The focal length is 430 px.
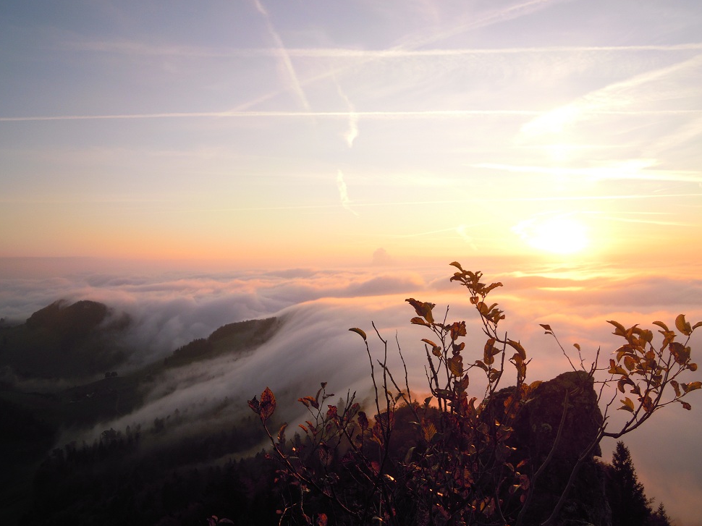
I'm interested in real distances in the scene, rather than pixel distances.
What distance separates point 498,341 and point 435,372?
24.8 inches

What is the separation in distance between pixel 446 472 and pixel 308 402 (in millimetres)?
1760

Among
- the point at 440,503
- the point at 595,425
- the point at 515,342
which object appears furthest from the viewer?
the point at 595,425

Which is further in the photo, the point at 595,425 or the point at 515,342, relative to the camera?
the point at 595,425

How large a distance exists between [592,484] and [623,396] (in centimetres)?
941

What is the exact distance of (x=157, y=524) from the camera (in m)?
40.1

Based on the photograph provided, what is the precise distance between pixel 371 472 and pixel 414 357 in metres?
47.3

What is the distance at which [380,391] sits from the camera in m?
49.6

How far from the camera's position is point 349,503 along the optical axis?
9.10 metres

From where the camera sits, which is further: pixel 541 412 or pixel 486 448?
pixel 541 412

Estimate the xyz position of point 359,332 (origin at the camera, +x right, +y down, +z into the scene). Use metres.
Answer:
(0.07, 0.54, 3.31)

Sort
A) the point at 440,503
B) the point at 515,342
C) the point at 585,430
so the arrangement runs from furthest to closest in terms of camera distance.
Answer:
the point at 585,430 > the point at 440,503 > the point at 515,342

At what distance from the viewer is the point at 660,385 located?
3.98m

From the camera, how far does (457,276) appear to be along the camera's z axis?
411 centimetres

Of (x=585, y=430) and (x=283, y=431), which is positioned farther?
(x=585, y=430)

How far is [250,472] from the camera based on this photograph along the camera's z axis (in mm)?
54144

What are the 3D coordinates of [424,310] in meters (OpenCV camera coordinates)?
(0.68, 0.44, 3.95)

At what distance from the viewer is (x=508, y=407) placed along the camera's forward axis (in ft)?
14.3

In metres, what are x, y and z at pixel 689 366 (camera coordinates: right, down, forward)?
(3.22, 0.99, 4.05)

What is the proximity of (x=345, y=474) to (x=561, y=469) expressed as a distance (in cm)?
665

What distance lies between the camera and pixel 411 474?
16.5ft

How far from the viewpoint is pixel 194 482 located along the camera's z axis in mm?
68550

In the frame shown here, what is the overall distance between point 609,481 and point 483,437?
17.7 meters
